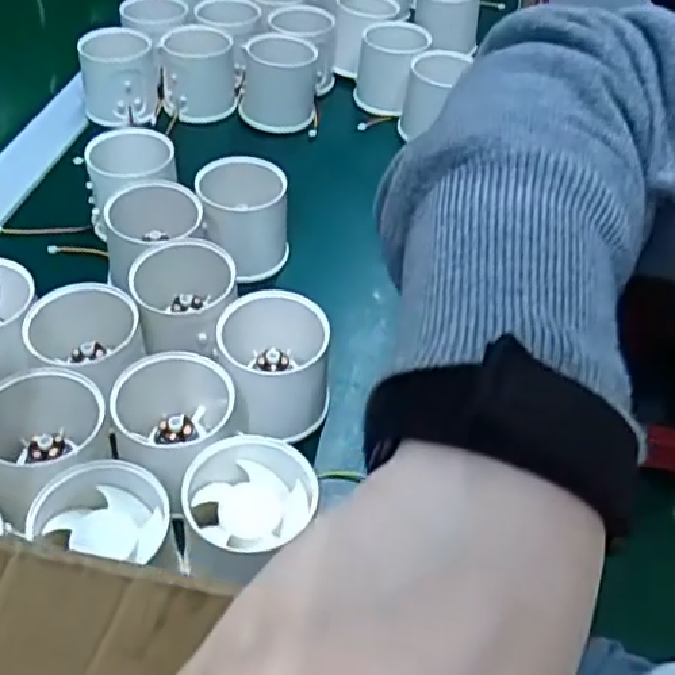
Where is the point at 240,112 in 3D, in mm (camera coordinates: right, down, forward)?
(-73, -168, 579)

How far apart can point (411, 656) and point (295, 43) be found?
1.626 feet

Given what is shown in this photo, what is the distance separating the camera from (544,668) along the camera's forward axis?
159 mm

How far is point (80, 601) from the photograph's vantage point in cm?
18.4

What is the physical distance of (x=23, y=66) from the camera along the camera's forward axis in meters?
1.524

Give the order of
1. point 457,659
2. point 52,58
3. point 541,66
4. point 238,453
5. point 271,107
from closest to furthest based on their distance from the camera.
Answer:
point 457,659, point 541,66, point 238,453, point 271,107, point 52,58

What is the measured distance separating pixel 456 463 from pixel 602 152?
4.63 inches

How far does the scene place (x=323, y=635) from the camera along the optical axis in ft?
0.509

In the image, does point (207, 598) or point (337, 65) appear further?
point (337, 65)

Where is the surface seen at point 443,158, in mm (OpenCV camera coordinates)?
(32, -54, 239)

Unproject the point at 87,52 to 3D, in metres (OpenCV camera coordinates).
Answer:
(-0.177, -0.202, 0.541)

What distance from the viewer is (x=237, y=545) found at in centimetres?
29.6

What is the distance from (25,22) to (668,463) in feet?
4.428

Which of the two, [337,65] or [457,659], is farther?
[337,65]

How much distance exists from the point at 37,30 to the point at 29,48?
5.0 centimetres

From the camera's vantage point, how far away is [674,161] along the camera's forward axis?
25.2cm

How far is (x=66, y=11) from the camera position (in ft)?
4.713

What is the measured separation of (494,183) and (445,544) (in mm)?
110

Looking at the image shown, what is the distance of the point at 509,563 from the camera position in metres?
0.161

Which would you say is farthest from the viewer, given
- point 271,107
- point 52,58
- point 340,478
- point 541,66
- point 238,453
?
point 52,58

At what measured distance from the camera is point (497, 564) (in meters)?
0.160

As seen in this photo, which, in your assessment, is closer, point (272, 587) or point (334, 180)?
point (272, 587)
